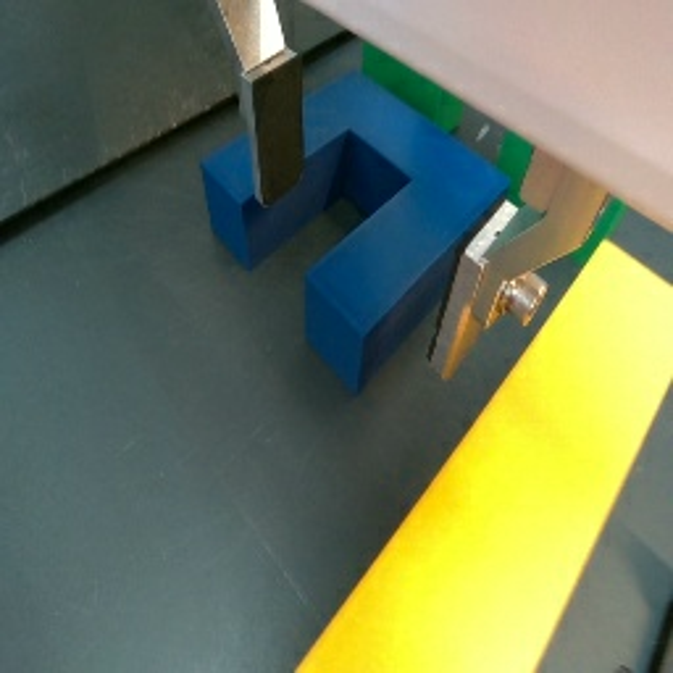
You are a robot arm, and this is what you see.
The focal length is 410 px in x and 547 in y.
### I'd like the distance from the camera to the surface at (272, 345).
approximately 17.4 centimetres

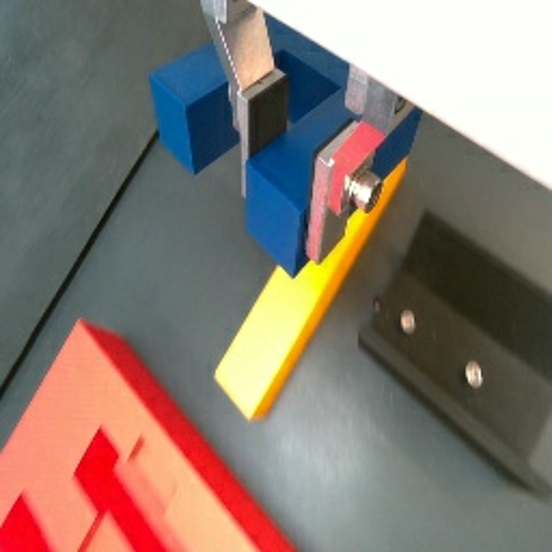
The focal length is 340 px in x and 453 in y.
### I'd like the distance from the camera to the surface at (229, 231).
approximately 32.2 centimetres

